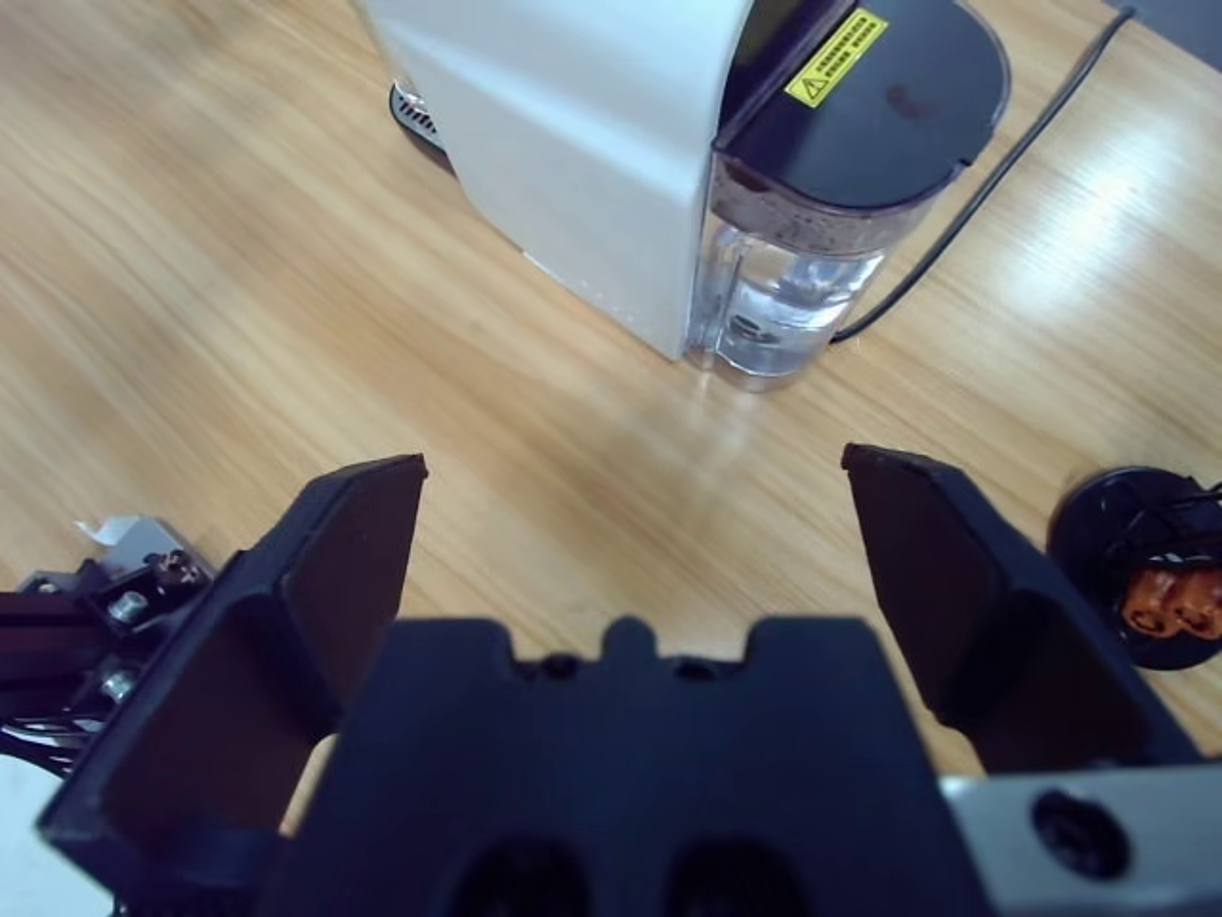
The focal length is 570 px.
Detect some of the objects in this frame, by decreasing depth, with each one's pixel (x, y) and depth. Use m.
1. black wire basket: [1121, 522]; 0.307 m
2. white coffee machine: [722, 180]; 0.194 m

